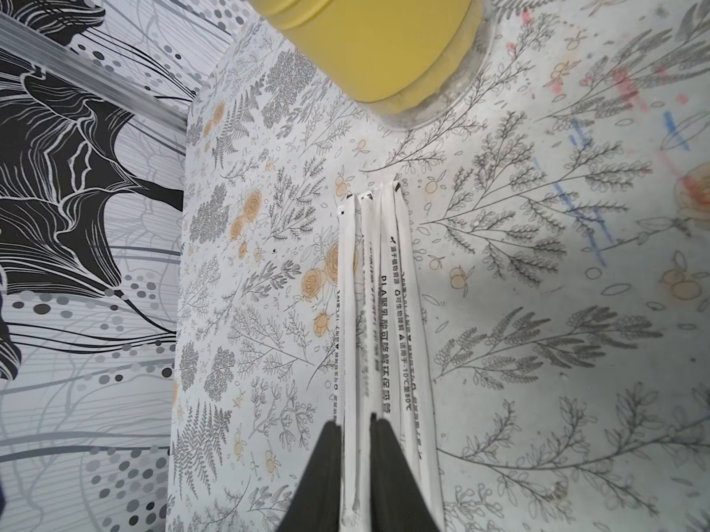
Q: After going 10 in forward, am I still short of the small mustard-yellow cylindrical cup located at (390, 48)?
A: No
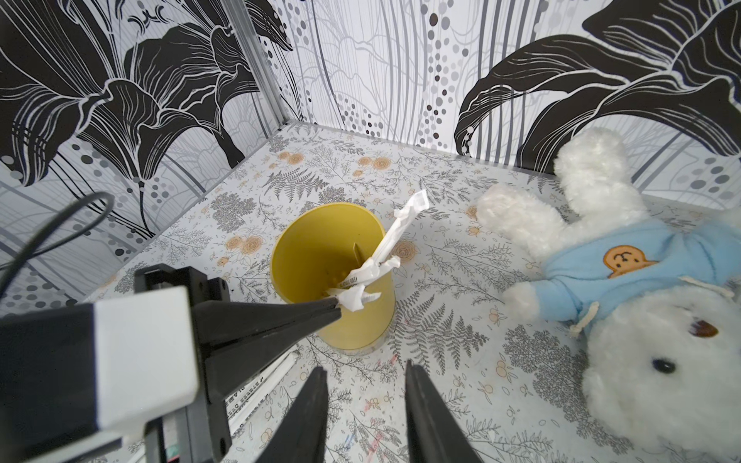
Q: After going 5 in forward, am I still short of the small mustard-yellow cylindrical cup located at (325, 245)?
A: Yes
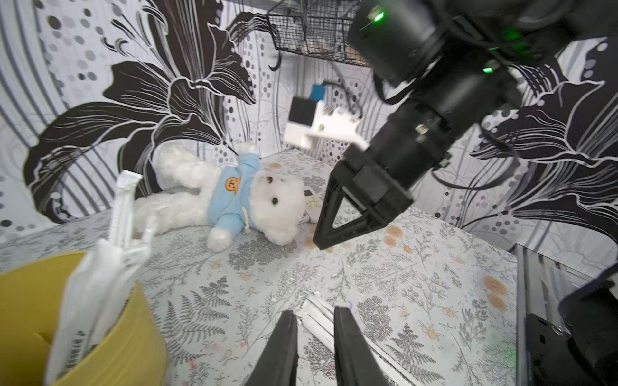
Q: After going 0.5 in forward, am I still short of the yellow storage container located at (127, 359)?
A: Yes
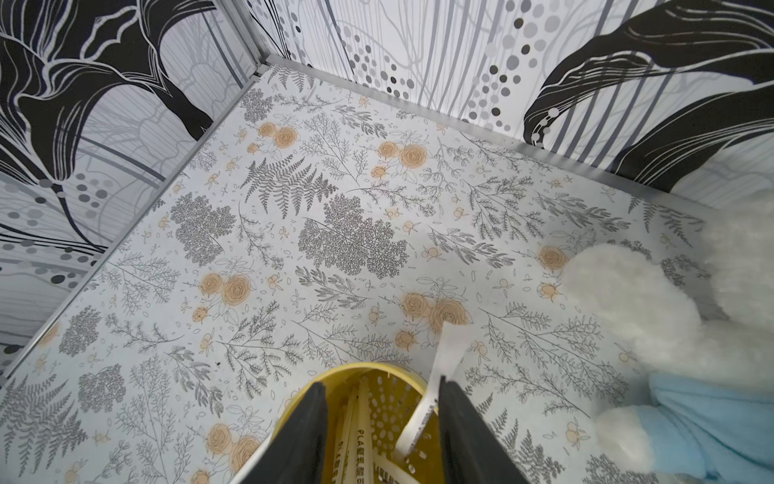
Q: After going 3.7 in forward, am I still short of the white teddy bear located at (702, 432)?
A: No
